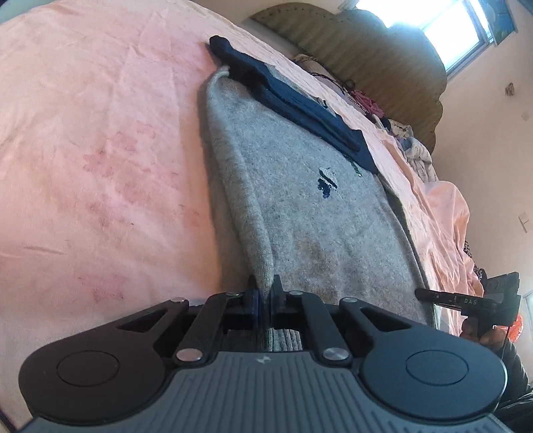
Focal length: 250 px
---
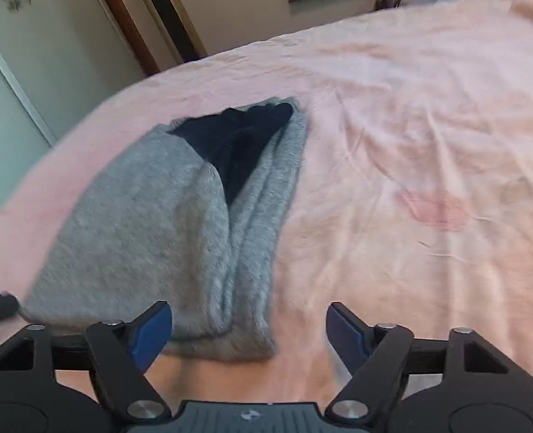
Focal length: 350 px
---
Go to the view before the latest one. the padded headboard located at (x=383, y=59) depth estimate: 1260 millimeters.
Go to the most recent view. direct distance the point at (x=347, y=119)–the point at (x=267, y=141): 92 millimeters.
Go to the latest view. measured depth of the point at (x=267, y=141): 265 millimeters.
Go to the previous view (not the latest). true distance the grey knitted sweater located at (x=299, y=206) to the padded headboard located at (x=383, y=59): 1669 millimeters.
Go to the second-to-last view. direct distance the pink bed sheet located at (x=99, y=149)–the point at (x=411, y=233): 511 millimeters.
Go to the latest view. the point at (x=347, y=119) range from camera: 308 millimeters.
